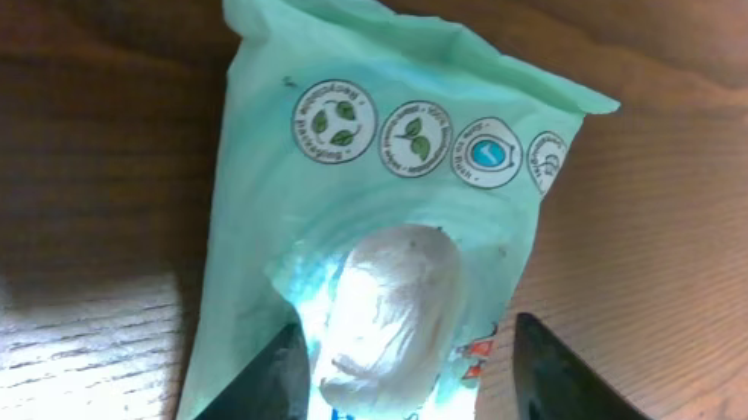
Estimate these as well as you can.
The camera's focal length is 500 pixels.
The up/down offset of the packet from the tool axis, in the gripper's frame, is 4.3 cm up.
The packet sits 8.8 cm from the camera.
